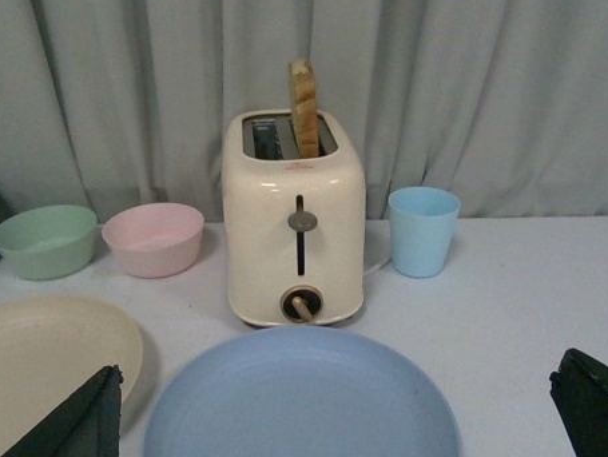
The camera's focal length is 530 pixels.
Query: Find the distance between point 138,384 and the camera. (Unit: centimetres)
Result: 45.2
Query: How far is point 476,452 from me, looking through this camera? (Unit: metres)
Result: 0.396
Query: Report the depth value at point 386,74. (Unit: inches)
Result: 24.4
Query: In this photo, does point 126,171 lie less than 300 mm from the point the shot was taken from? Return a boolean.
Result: false
